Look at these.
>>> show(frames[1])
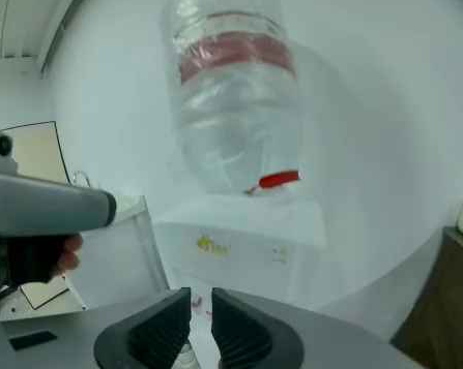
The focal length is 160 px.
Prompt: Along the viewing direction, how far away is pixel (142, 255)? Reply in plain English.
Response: 25.6 in from the camera.

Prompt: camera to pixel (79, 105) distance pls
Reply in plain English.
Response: 30.0 in.

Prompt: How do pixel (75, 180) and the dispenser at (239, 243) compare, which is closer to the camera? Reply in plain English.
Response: It looks like the dispenser at (239, 243) is nearer.

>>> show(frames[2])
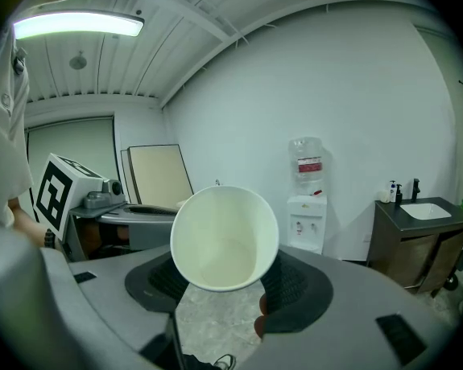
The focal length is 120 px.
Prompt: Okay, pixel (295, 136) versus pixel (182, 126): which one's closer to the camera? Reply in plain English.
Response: Pixel (295, 136), by the look of it.

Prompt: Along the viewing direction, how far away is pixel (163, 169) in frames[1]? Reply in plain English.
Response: About 23.1 in from the camera.

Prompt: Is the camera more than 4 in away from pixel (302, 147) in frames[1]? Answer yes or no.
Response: Yes

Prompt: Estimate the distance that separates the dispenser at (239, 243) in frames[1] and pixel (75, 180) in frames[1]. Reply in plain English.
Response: The distance is about 61.5 in.

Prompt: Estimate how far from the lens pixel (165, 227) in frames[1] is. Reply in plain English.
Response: The depth is 9.8 in.

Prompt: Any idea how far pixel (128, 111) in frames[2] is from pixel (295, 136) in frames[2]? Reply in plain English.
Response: I get 109.6 in.

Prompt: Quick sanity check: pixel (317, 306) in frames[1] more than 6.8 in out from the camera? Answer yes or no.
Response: Yes

